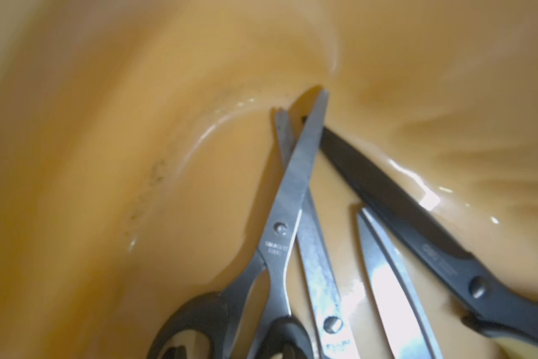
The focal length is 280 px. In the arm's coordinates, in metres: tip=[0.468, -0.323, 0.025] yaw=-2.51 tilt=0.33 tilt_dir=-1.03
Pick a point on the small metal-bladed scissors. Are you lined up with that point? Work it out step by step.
Small metal-bladed scissors: pixel (336, 338)
Where the gripper would land: (240, 341)
Error right in the picture ≈ 0.034 m
Error up in the picture ≈ 0.000 m
Picture right, in the arm's axes = (cos(yaw), sin(yaw)) = (cos(-2.51), sin(-2.51)) = (-0.807, -0.590)
Picture up, in the arm's axes = (-sin(yaw), cos(yaw)) = (0.590, -0.807)
Move = error right * picture right + error up * picture up = 0.034 * (-0.807, -0.590) + 0.000 * (0.590, -0.807) = (-0.027, -0.020) m
New position = tip + move = (0.468, -0.323) + (-0.027, -0.020) = (0.441, -0.343) m
Distance to move = sqrt((-0.027)^2 + (-0.020)^2) = 0.034 m
Lined up (within 0.02 m)? 0.034 >= 0.02, so no
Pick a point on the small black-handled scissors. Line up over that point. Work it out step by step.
Small black-handled scissors: pixel (209, 315)
Where the gripper would land: (240, 341)
Error right in the picture ≈ -0.011 m
Error up in the picture ≈ 0.009 m
Picture right, in the arm's axes = (cos(yaw), sin(yaw)) = (cos(-2.51), sin(-2.51)) = (-0.807, -0.590)
Picture up, in the arm's axes = (-sin(yaw), cos(yaw)) = (0.590, -0.807)
Move = error right * picture right + error up * picture up = -0.011 * (-0.807, -0.590) + 0.009 * (0.590, -0.807) = (0.014, -0.001) m
New position = tip + move = (0.468, -0.323) + (0.014, -0.001) = (0.482, -0.324) m
Distance to move = sqrt(0.014^2 + (-0.001)^2) = 0.014 m
Lined up before moving (within 0.02 m)? 0.014 < 0.02, so yes
